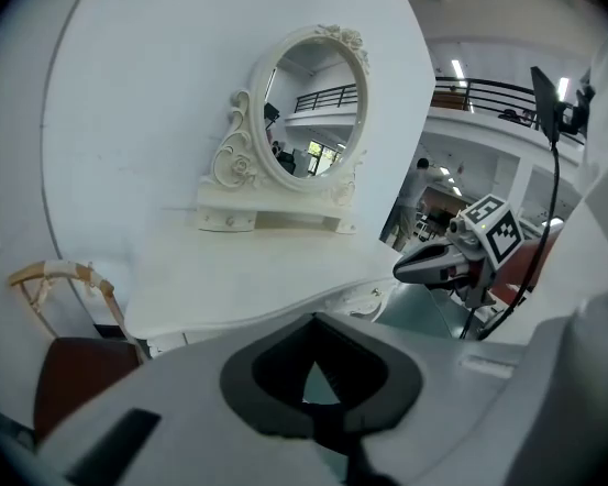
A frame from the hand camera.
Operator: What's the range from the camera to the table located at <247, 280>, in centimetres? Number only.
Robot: 34.8
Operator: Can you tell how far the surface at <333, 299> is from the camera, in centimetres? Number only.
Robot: 48.3
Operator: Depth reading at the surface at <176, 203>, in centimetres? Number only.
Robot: 49.4
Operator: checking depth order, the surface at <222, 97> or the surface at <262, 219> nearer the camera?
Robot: surface at <222, 97>
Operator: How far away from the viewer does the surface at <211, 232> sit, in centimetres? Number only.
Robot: 45.8
